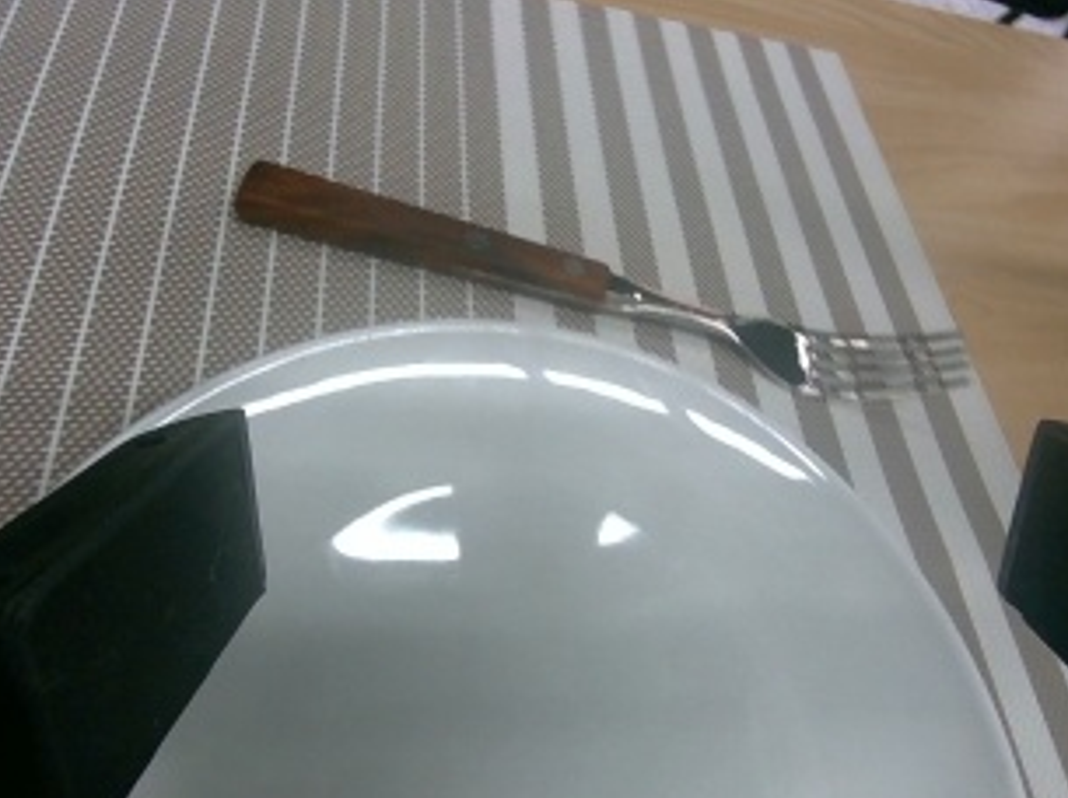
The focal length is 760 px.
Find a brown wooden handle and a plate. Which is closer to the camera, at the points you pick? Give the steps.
Brown wooden handle: at (288, 201), depth ~ 19.6 cm
Plate: at (600, 628), depth ~ 16.5 cm
Depths: 16.5 < 19.6
Closer to the camera: plate
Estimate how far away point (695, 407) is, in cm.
18.5
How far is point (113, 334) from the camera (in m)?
0.17
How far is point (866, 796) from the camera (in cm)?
15.7
